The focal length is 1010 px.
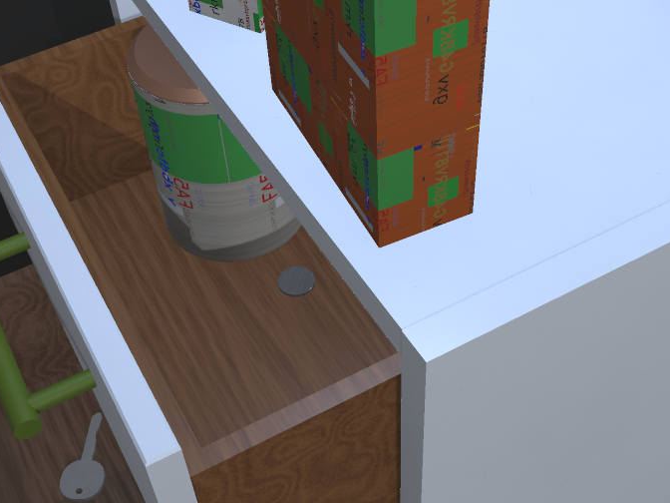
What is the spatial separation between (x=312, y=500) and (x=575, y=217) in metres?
0.141

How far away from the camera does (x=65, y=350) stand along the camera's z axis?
612 mm

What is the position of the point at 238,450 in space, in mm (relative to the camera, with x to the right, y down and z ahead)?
(-31, 65, 327)

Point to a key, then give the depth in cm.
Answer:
[85,469], 57.3 cm

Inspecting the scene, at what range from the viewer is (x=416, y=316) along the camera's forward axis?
12.35 inches

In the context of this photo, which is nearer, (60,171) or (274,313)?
(274,313)

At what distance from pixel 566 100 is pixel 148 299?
0.224 m

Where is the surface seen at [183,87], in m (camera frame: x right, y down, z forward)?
(-0.064, -0.069, 0.423)

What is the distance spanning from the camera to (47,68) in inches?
18.80

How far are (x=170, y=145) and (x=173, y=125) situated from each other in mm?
14

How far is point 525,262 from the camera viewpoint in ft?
1.071

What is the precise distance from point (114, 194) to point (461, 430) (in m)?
0.271

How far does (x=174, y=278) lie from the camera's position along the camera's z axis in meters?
0.498

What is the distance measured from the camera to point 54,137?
0.505 metres

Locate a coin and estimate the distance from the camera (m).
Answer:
(296, 281), 0.490 m

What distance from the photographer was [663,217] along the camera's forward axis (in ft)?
1.104

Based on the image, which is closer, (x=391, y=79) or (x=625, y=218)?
(x=391, y=79)

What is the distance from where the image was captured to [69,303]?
34.5 cm
